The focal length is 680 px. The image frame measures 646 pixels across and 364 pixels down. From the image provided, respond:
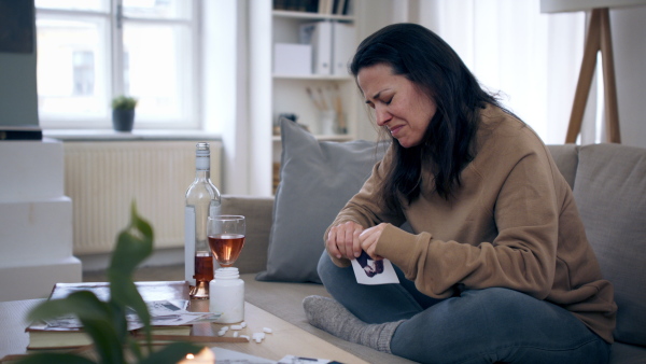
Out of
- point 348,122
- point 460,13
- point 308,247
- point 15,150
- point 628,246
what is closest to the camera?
point 628,246

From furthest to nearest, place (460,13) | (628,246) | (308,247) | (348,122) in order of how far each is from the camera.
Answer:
(348,122) > (460,13) > (308,247) > (628,246)

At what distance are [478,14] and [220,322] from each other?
261 cm

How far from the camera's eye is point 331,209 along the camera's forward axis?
2.05 meters

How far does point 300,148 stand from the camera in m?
2.16

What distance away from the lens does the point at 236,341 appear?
3.85ft

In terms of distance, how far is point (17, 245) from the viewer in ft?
9.37

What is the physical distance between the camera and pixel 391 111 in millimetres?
1578

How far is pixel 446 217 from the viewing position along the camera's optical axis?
1.61 m

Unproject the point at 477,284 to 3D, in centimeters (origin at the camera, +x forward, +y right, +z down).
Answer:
(136, 31, 20)

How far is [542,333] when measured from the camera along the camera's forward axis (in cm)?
131

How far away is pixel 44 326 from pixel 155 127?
3.34 meters

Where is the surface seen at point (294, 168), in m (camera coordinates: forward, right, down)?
(2.12, -0.09, -0.04)

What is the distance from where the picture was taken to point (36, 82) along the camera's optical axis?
10.6ft

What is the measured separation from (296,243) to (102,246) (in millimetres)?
2191

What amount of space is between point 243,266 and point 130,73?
2489 mm

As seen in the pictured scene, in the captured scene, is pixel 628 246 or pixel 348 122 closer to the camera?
pixel 628 246

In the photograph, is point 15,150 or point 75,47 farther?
point 75,47

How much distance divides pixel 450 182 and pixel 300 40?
9.34 feet

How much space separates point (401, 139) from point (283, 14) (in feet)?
8.12

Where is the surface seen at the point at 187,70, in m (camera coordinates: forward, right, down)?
(4.41, -0.87, -0.72)

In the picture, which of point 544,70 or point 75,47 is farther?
point 75,47

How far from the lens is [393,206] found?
179cm
